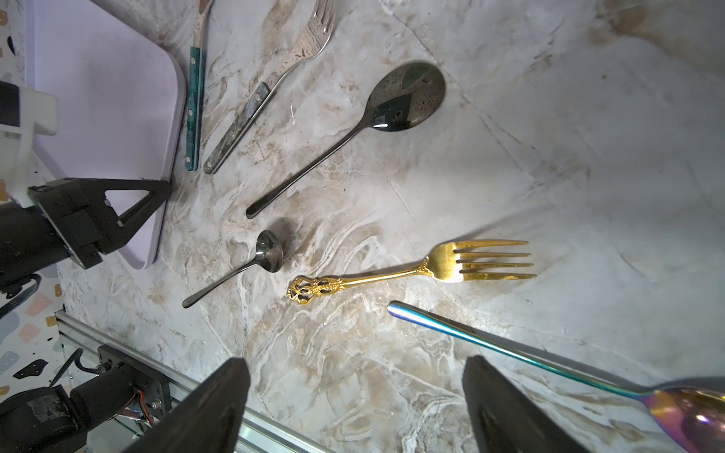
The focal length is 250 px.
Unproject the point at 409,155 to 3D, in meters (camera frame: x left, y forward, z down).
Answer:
(-0.037, 0.183, -0.047)

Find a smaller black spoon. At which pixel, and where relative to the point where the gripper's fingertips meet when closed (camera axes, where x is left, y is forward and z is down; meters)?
(267, 250), offset (0.083, 0.137, -0.029)

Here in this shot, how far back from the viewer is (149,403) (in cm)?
38.9

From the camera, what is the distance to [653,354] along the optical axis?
0.469 ft

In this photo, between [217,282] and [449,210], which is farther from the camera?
[217,282]

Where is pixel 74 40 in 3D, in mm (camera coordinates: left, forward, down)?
(412, 369, -251)

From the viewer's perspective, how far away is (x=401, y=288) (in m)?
0.202

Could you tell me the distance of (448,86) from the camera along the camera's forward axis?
167 millimetres

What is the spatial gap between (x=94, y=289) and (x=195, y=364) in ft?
0.914

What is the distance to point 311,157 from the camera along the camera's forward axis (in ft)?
0.714

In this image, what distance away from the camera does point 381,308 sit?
0.212m

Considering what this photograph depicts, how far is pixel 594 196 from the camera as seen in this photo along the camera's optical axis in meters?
0.144

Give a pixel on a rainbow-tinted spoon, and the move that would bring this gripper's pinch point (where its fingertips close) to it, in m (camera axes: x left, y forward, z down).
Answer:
[510,347], offset (-0.104, 0.078, 0.027)

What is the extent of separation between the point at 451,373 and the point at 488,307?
0.059m

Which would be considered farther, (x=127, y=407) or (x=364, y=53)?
(x=127, y=407)

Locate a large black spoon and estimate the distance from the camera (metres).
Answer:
[377, 117], 0.188 metres

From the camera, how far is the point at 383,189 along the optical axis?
0.195 metres

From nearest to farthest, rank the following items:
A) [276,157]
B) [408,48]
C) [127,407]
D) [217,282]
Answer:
[408,48], [276,157], [217,282], [127,407]

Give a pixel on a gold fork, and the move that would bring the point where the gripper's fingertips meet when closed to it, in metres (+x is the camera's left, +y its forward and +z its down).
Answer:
(439,265), offset (-0.058, 0.089, -0.024)

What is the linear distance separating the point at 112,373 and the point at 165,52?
1.458ft

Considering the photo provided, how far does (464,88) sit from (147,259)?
42.0 centimetres
